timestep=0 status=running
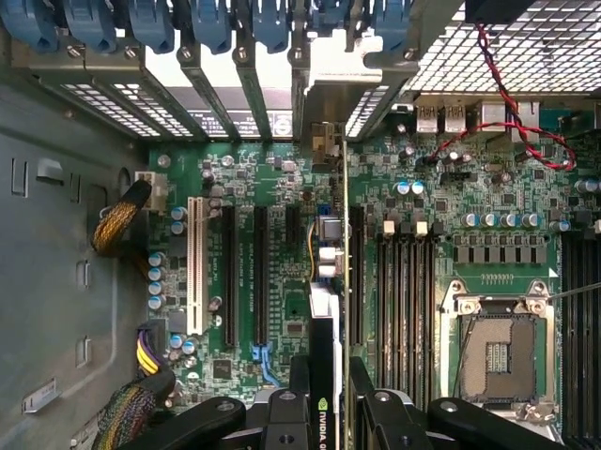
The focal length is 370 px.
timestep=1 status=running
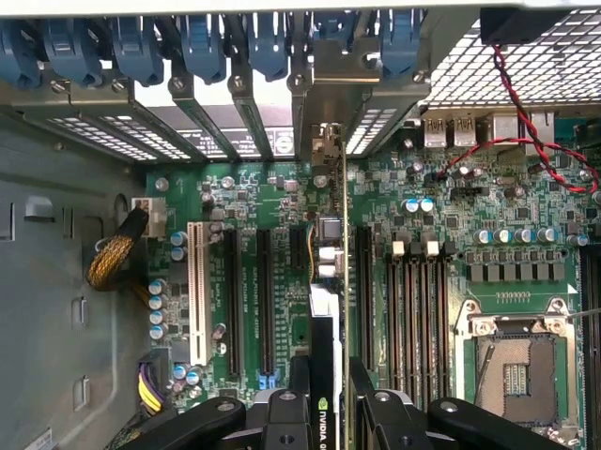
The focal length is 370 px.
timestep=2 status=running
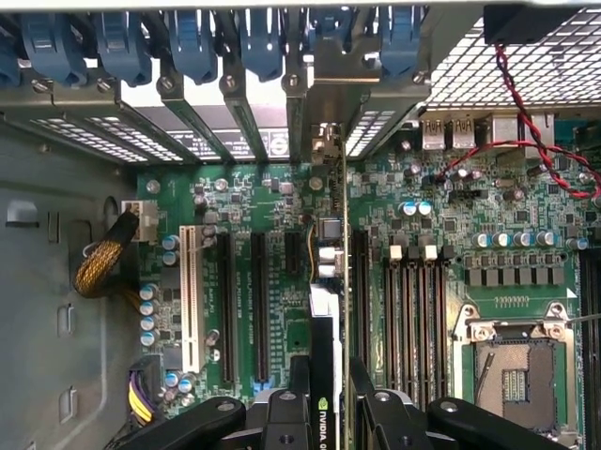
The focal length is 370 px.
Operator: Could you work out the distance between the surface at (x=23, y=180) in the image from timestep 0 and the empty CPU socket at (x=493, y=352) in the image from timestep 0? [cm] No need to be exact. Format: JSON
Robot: {"estimate_cm": 28}
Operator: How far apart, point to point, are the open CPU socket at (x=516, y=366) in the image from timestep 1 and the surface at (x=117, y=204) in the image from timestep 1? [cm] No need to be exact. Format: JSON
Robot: {"estimate_cm": 26}
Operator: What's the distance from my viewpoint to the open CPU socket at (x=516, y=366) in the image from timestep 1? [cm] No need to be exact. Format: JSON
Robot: {"estimate_cm": 23}
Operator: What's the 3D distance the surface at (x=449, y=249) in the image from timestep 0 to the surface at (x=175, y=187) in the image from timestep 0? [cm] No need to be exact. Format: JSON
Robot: {"estimate_cm": 19}
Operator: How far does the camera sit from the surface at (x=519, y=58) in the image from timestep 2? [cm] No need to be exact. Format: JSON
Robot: {"estimate_cm": 14}
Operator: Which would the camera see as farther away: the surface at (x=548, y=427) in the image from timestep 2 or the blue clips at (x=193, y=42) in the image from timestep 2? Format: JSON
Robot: {"estimate": "surface at (x=548, y=427) in the image from timestep 2"}
